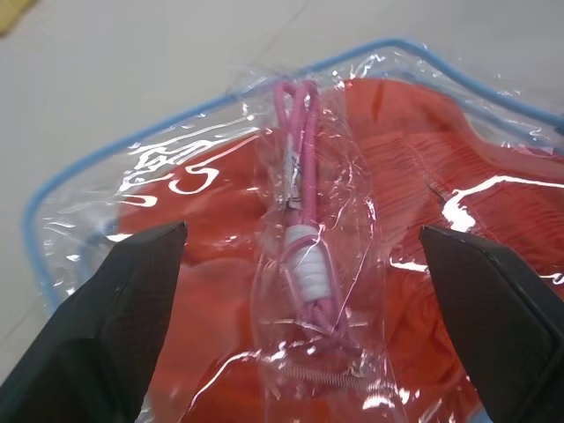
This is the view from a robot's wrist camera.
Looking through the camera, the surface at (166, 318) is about 8.0 cm away.
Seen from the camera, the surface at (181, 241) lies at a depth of 9.6 cm.
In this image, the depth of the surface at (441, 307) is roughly 9.0 cm.
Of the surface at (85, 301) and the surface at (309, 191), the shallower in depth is the surface at (85, 301).
